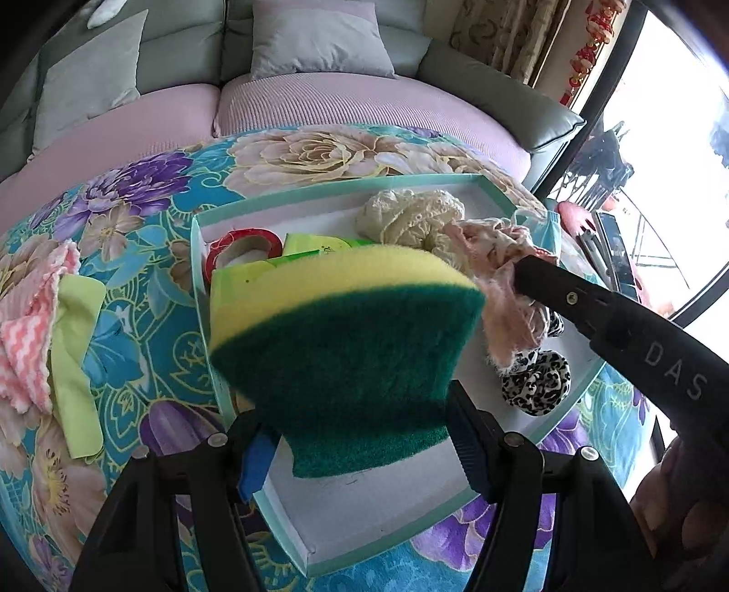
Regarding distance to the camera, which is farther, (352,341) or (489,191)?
(489,191)

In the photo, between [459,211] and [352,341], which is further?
[459,211]

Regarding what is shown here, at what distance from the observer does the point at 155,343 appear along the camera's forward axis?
14.7cm

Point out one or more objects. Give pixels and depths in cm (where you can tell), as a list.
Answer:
- lime green cloth (78,364)
- floral blanket (137,191): 20.8 cm
- pink zigzag cloth (28,328)
- shallow white tray (346,194): 22.1 cm
- red tape roll (244,248): 18.8 cm
- cream lace scrunchie (410,214)

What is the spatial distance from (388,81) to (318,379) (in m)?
0.79

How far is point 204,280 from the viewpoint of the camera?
16.0 cm

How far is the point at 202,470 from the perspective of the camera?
60mm

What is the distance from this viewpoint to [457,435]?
9.0 centimetres

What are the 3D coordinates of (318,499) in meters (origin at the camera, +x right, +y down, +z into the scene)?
(-0.024, 0.100, 0.125)

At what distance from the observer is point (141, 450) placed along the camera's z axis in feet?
0.20

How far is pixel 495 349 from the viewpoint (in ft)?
0.42

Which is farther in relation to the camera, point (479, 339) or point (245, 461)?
point (479, 339)

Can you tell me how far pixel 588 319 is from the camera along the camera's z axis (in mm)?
86

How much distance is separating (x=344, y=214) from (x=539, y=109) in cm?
81.8

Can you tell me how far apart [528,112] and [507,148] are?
0.646 feet

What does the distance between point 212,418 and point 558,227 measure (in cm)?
29.0

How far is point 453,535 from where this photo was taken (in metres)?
0.12

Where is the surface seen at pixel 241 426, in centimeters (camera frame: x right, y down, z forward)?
(-4.1, 3.8, 8.3)
